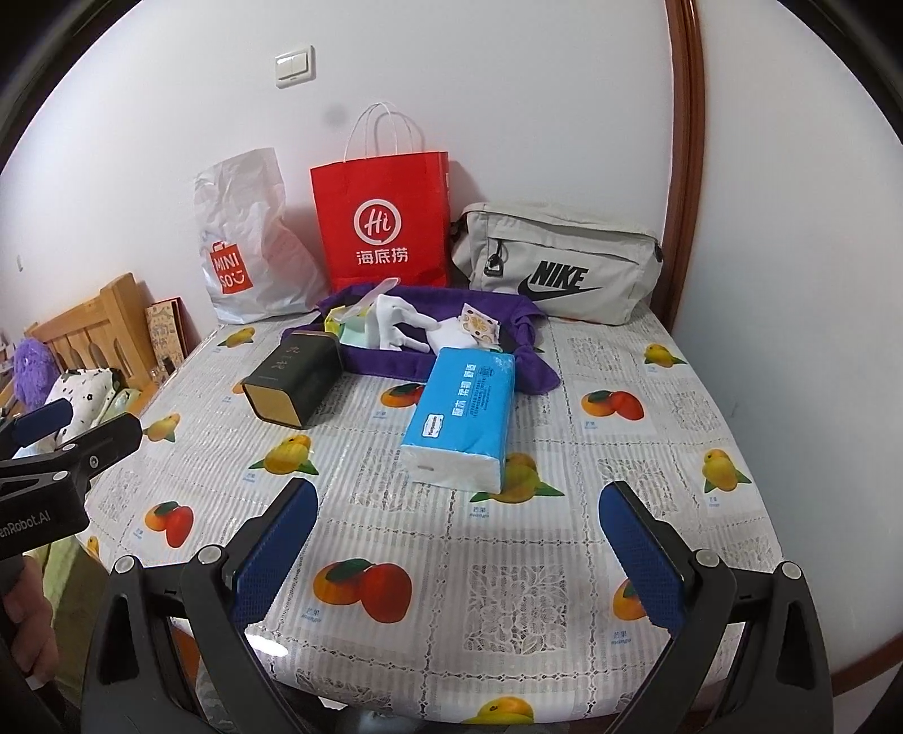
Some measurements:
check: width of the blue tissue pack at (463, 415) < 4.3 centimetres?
No

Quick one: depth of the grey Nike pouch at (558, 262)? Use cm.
53.2 centimetres

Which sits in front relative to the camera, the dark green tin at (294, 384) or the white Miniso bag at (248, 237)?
The dark green tin

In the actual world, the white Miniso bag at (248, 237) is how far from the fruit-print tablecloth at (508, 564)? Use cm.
60.8 centimetres

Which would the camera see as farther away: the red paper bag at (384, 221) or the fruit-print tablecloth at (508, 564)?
The red paper bag

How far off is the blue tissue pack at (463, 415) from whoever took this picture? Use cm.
31.8 centimetres

